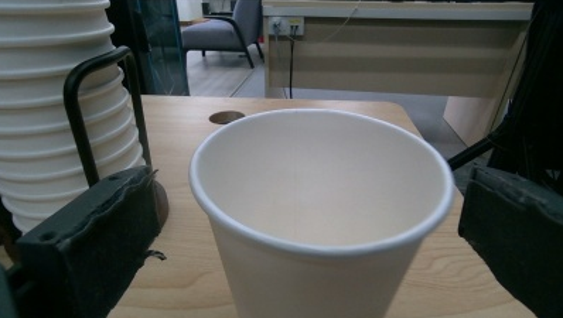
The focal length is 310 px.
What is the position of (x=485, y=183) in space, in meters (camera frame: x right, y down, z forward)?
(0.054, 0.006, 0.081)

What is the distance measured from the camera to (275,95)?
1.66m

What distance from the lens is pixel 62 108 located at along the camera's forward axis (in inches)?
6.22

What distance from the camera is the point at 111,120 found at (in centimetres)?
18.3

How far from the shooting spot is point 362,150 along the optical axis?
14.0 cm

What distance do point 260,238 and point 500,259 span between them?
60mm

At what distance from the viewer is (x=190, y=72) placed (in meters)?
3.12

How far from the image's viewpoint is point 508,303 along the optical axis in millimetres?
179

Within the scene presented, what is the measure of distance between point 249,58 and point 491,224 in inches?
134.55

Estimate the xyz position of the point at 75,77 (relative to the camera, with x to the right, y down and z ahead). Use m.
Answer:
(-0.101, -0.040, 0.150)

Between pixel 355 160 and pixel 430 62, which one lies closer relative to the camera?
pixel 355 160

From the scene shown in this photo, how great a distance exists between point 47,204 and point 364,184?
17.8 centimetres

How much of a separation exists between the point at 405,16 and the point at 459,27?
0.865 ft

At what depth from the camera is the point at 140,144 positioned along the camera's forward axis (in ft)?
0.74

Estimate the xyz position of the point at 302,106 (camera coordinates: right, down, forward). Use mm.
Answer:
(31, -79, 463)

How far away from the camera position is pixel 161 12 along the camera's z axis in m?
1.69

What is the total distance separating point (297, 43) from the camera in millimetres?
1498

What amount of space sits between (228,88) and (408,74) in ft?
5.21

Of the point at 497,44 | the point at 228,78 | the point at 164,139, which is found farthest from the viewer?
the point at 228,78

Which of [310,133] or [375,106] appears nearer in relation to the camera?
[310,133]

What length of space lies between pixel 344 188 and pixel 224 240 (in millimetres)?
77

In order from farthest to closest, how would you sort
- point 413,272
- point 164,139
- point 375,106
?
point 375,106 → point 164,139 → point 413,272

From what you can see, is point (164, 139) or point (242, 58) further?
point (242, 58)
